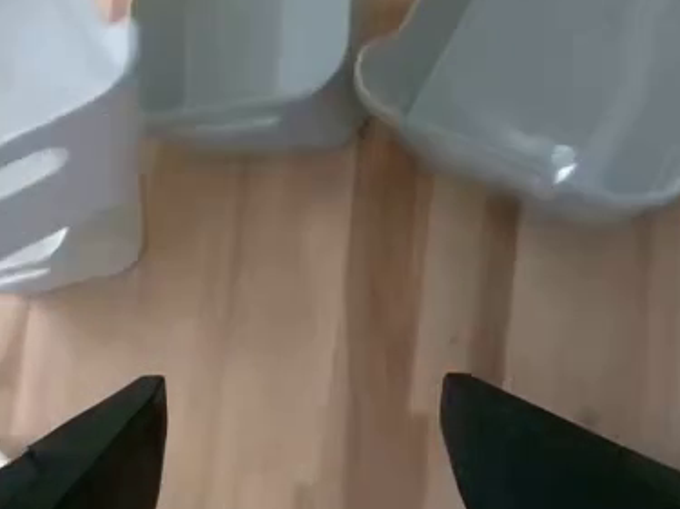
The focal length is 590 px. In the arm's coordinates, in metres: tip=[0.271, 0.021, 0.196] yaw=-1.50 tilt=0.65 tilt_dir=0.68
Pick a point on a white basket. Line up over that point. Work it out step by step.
White basket: pixel (566, 80)
Where the gripper would land: (444, 401)
Offset right in the picture ≈ 0.069 m
Offset up in the picture ≈ 0.159 m
Picture right, in the arm's axes = (cos(yaw), sin(yaw)) = (cos(-1.50), sin(-1.50)) = (0.071, -0.997)
Picture up, in the arm's axes = (-sin(yaw), cos(yaw)) = (0.997, 0.071)
Move = offset right · picture right + offset up · picture up = 0.069 · (0.071, -0.997) + 0.159 · (0.997, 0.071) = (0.163, -0.058) m
New position = tip + move = (0.271, 0.021) + (0.163, -0.058) = (0.434, -0.037) m
Length of the move = √(0.163² + (-0.058)²) = 0.173 m
Lined up to begin with (within 0.02 m)? 0.173 ≥ 0.02, so no
